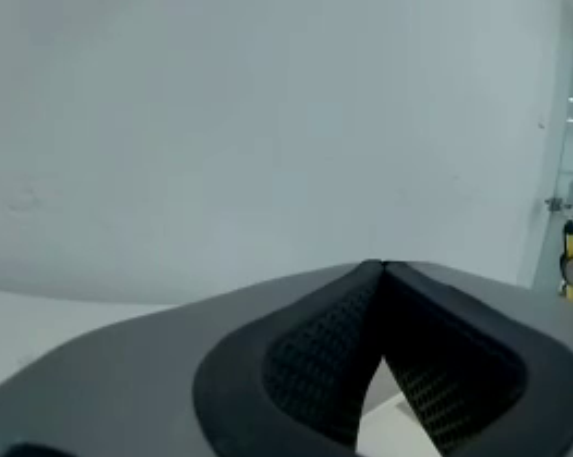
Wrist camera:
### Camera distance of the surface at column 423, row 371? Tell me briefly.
The surface at column 423, row 371 sits 0.098 meters from the camera.

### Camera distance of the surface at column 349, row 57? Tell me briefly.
The surface at column 349, row 57 sits 0.692 meters from the camera.

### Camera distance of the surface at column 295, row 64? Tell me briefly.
The surface at column 295, row 64 sits 0.646 meters from the camera.

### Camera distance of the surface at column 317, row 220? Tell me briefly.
The surface at column 317, row 220 sits 0.826 meters from the camera.

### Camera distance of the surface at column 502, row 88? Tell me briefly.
The surface at column 502, row 88 sits 1.025 meters from the camera.

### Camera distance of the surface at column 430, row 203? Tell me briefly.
The surface at column 430, row 203 sits 1.011 meters from the camera.

